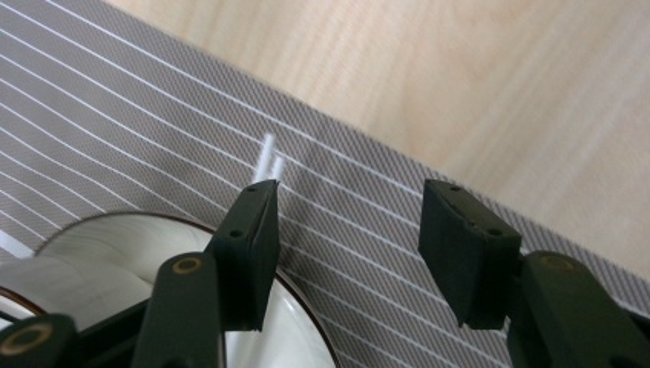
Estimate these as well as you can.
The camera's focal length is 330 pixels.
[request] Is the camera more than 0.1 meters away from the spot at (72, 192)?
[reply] Yes
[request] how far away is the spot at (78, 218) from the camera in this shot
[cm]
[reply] 18.7 centimeters
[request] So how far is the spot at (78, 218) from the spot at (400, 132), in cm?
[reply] 18.3 centimeters
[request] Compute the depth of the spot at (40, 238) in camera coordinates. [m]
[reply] 0.196 meters
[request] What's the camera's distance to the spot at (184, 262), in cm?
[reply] 6.8 centimeters
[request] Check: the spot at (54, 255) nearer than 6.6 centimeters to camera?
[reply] No
